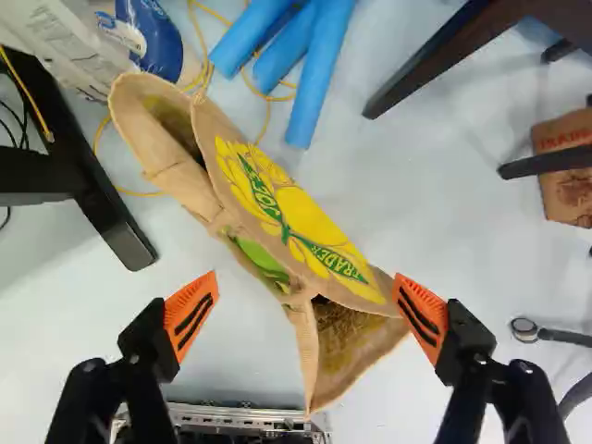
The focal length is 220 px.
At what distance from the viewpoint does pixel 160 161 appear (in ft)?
0.840

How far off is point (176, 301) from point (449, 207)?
699mm

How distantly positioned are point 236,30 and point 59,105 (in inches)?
15.70

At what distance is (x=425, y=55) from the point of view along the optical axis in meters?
0.315

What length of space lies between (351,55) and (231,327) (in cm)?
75.8

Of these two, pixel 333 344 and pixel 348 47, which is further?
pixel 348 47

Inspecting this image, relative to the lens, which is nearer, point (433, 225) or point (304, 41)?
point (304, 41)

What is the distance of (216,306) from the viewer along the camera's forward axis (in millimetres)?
588

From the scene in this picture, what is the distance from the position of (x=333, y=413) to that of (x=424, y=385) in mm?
303

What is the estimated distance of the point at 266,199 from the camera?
372 millimetres

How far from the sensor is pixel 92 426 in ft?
0.282

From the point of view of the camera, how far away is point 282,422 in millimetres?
582

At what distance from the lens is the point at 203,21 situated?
19.14 inches

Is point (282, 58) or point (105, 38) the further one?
point (282, 58)

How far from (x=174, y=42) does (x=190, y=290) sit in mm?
517

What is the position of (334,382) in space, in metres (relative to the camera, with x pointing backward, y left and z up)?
(-0.307, -0.043, -0.209)

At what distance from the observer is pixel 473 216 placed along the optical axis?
638mm

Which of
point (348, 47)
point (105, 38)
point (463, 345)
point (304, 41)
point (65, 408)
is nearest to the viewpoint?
point (65, 408)

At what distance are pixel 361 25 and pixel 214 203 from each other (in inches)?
23.00

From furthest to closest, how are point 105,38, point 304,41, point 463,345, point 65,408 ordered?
point 304,41
point 105,38
point 463,345
point 65,408

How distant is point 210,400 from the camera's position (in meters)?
0.626

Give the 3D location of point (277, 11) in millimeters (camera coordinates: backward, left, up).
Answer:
(-454, 52, 457)

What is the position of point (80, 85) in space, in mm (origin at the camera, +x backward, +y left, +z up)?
(-380, 393, 258)
